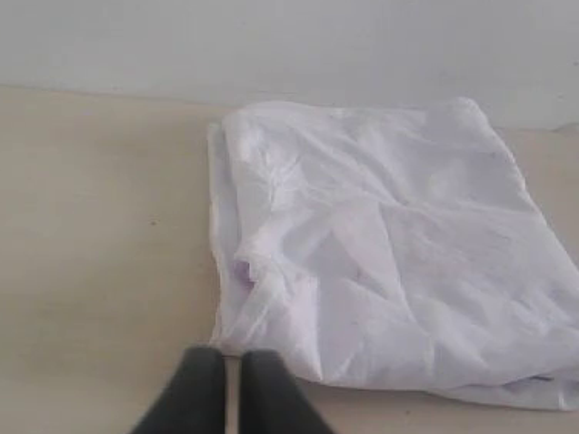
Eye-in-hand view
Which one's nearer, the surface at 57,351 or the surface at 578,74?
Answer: The surface at 57,351
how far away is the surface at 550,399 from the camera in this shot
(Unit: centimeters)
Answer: Roughly 40.2 centimetres
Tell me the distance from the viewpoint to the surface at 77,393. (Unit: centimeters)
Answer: Roughly 36.4 centimetres
